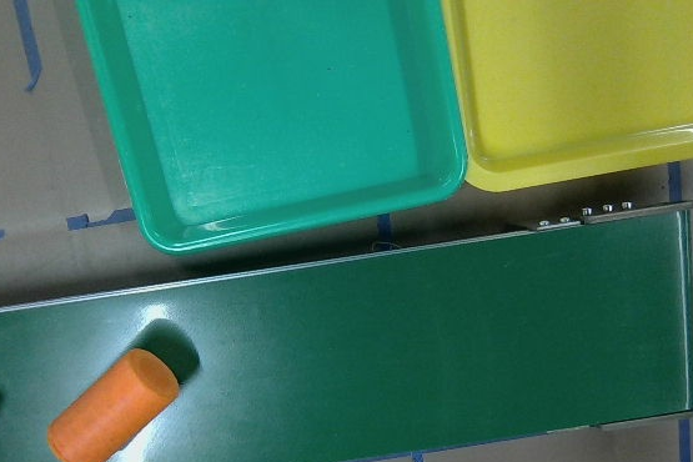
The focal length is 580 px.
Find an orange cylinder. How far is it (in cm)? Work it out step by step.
Pixel: (137, 387)
Edges: (60, 460), (164, 363)
Apparent span = √((164 − 60)² + (460 − 363)²) = 142 px
Real span ≈ 9.4 cm
Depth = focal length × real span ÷ apparent span = 580 × 9.4 ÷ 142 = 38.4 cm
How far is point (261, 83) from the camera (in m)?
0.439
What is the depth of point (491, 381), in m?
0.422
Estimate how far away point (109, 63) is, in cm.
41.8
